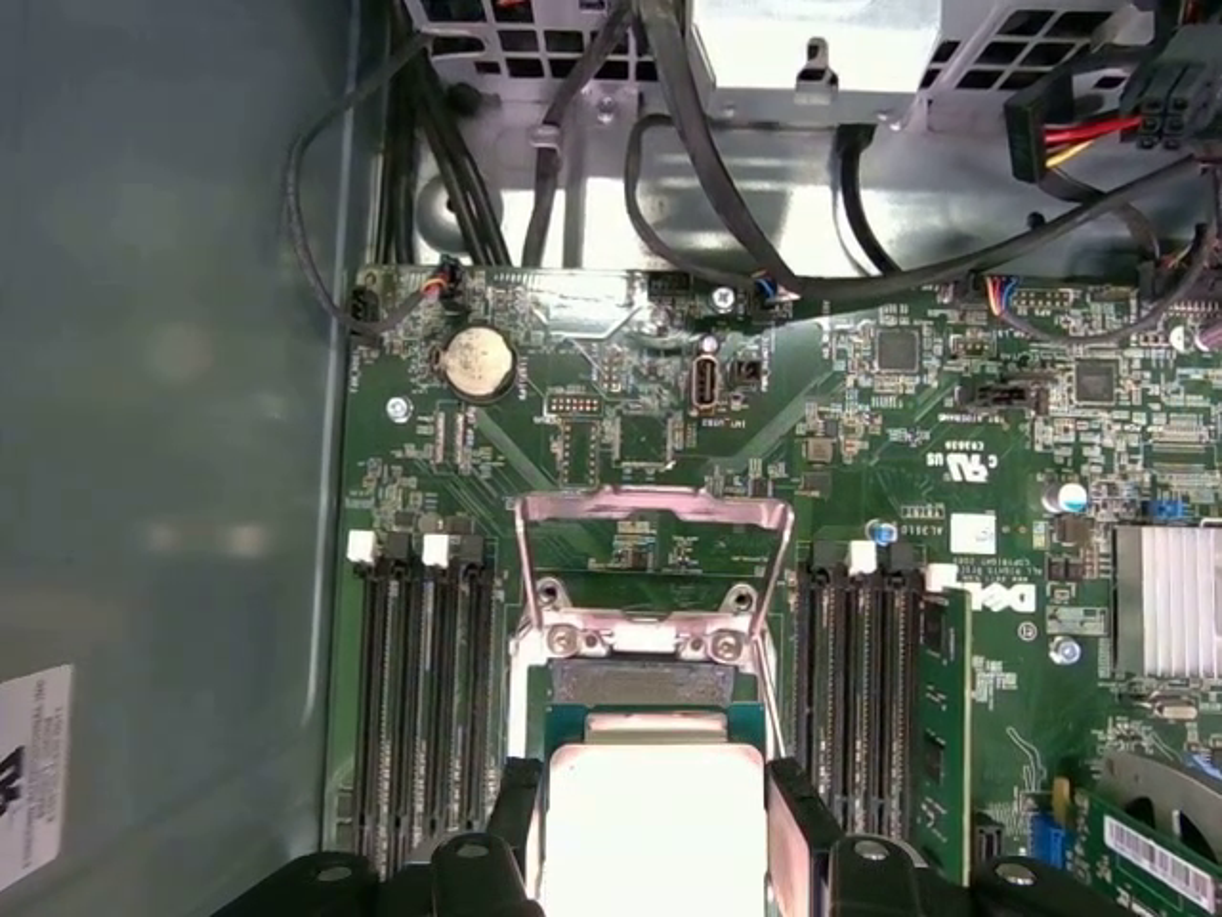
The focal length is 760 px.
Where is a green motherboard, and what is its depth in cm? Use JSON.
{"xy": [986, 457], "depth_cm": 21.9}
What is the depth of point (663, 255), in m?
0.22
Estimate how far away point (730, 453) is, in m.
0.22
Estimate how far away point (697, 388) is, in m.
0.21
